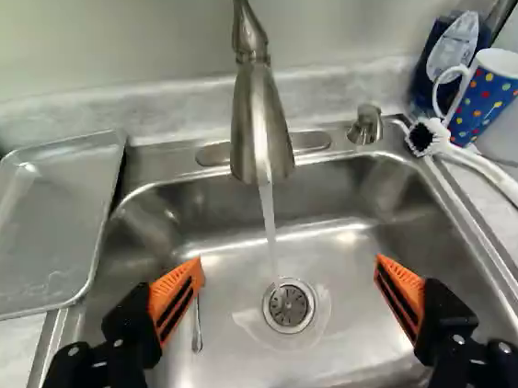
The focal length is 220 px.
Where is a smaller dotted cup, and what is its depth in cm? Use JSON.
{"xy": [500, 73], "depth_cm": 30.0}
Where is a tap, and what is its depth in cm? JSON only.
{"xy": [262, 157], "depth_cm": 16.2}
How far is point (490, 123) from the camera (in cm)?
36.9
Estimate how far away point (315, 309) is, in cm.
47.4
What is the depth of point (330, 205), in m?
0.51
